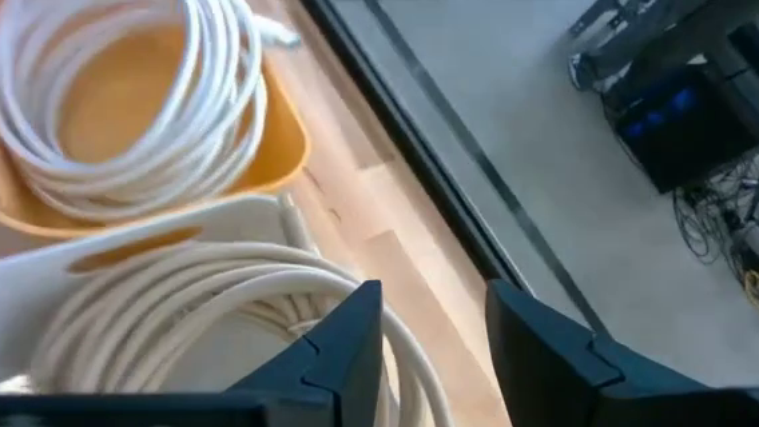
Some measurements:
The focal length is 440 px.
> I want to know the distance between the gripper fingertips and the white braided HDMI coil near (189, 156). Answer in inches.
6.5
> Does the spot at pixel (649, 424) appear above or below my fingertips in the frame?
below
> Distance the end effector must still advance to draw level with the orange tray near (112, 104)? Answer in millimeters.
184
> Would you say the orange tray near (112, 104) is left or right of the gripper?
left
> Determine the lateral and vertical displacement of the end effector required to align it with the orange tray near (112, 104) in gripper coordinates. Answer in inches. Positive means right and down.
-7.6, -1.3
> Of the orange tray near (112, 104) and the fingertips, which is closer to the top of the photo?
the orange tray near (112, 104)
